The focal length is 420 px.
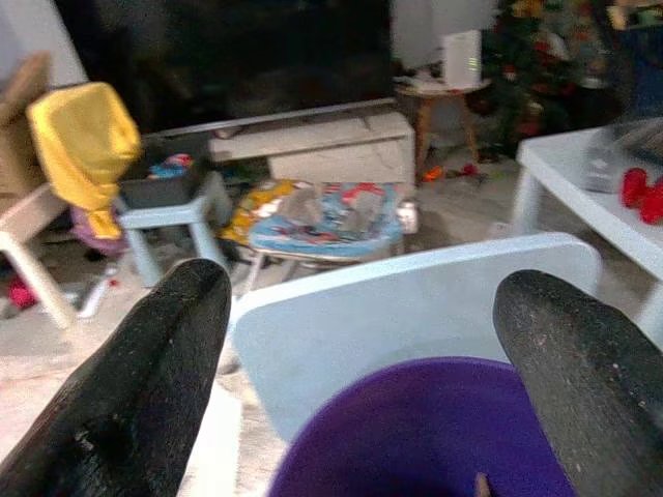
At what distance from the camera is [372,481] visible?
41.0 cm

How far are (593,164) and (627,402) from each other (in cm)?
91.6

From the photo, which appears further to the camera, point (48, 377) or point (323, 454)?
point (48, 377)

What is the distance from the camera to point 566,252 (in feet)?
1.325

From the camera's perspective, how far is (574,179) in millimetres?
822

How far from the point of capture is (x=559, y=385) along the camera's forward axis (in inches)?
2.98

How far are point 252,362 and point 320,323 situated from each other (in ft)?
0.258

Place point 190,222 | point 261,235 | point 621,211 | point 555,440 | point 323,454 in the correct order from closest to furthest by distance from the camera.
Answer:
point 555,440 → point 323,454 → point 621,211 → point 261,235 → point 190,222

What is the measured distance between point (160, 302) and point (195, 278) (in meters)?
0.016

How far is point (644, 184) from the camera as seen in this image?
0.692 m

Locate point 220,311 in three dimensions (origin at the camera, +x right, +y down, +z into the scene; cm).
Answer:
(-2.6, 1.4, 9.4)

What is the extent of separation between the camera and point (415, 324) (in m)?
0.418

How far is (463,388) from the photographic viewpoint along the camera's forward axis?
0.369m

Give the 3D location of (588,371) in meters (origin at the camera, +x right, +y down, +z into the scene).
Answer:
(0.041, 0.020, 0.068)

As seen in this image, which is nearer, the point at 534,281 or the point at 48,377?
the point at 534,281

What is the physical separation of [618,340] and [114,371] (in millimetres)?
78

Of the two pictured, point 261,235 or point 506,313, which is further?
point 261,235

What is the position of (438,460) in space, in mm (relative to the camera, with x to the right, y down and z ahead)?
(104, 212, 423)

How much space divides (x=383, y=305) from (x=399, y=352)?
60 millimetres

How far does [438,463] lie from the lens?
0.425 m

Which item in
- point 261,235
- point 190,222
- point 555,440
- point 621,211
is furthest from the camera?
point 190,222

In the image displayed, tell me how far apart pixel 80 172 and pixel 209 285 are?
4.229ft

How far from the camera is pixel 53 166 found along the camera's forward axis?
44.33 inches
